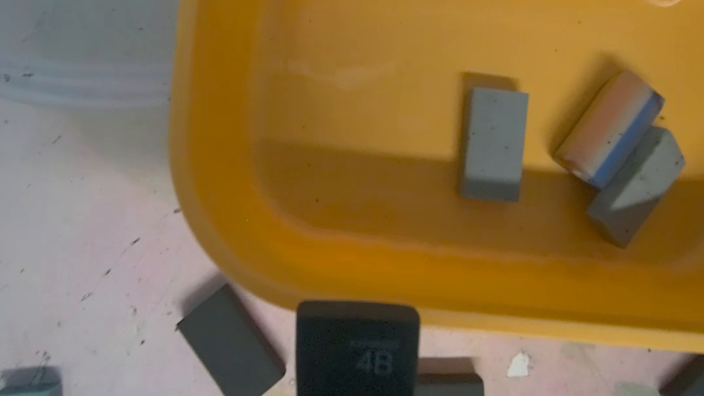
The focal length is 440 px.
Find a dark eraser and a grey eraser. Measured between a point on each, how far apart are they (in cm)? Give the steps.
Dark eraser: at (235, 352), depth ≈ 18.4 cm
Grey eraser: at (498, 106), depth ≈ 18.5 cm
Offset in the image plane ≈ 14.6 cm
Depth offset = 18.5 − 18.4 = 0.1 cm
Total distance = √(offset in the image plane² + depth offset²) = √(14.6² + 0.1²) = 14.6 cm
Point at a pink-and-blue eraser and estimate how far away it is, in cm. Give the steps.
Position in the image: (621, 115)
Edge pixels: (576, 175), (645, 82)
Span in the image = √((645 − 576)² + (175 − 82)²) = 116 px
Physical span ≈ 4.6 cm
Distance = focal length × physical span / span in the image = 440 × 4.6 / 116 = 17.4 cm
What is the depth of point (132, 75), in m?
0.20
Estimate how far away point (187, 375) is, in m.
0.19
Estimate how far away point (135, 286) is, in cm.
19.3
